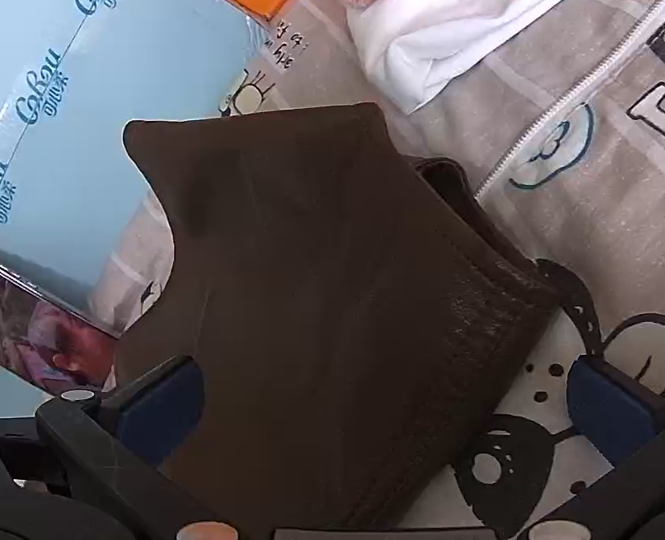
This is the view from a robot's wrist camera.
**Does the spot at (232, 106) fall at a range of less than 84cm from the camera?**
Yes

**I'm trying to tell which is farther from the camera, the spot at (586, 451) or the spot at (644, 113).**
The spot at (644, 113)

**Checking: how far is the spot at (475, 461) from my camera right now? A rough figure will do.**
About 14cm

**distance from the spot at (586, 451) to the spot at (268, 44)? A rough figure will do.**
About 38cm

